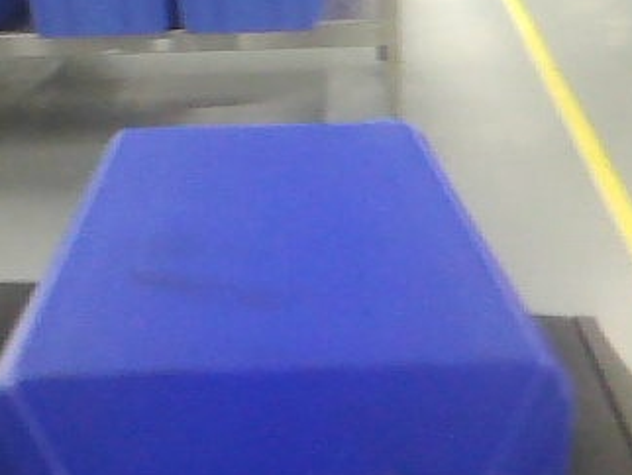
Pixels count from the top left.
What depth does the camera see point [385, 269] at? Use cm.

8.8

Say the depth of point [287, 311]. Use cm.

8.3

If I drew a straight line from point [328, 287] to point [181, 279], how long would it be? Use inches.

0.5

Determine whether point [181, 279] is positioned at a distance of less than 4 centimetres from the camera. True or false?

False.

